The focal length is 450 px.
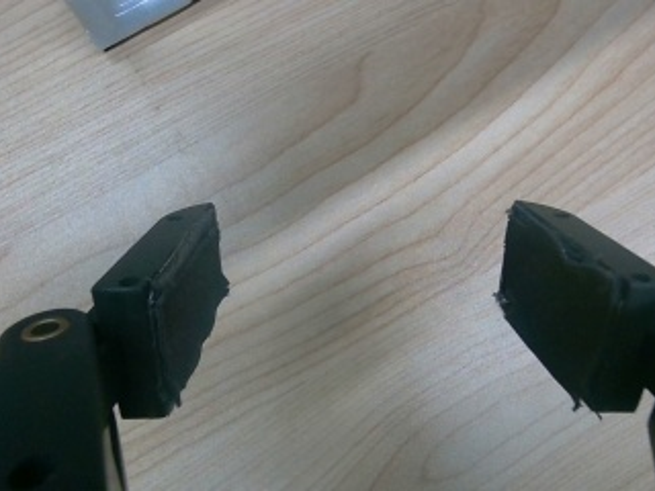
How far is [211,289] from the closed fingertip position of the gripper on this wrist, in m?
0.036

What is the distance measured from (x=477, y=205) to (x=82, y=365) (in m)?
0.126

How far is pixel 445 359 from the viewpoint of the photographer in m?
0.143

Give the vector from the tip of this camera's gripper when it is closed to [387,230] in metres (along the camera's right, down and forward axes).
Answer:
(0.014, -0.001, 0.041)

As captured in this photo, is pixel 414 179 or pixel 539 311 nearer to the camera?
pixel 539 311

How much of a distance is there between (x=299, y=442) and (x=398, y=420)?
32mm

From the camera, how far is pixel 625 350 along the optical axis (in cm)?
7.2

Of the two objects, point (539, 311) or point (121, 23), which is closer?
point (539, 311)

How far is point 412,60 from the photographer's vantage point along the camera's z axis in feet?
0.513

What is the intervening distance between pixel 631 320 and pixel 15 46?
196 millimetres

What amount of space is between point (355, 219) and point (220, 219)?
1.76 inches

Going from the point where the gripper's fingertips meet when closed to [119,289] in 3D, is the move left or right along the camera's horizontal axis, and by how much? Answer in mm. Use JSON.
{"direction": "left", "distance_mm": 39}

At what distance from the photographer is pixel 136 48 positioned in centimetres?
15.5

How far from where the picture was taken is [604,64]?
0.158 m

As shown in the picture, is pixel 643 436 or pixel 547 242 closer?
pixel 547 242

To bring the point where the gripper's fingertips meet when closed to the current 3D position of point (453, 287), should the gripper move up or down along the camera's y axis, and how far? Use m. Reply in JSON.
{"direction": "down", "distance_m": 0.018}

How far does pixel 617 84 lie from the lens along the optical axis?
0.514 feet

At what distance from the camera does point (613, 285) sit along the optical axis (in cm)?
7.0

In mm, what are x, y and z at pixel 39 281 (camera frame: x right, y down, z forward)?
(-93, 12, 144)

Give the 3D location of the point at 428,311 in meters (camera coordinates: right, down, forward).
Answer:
(0.033, 0.022, 0.145)

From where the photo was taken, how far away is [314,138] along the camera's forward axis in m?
0.152

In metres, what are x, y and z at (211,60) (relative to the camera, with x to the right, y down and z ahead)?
(-0.040, -0.065, 0.155)

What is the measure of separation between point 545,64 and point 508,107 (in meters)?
0.022

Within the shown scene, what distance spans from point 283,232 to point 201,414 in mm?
63

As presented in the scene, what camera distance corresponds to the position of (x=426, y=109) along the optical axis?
0.154 meters
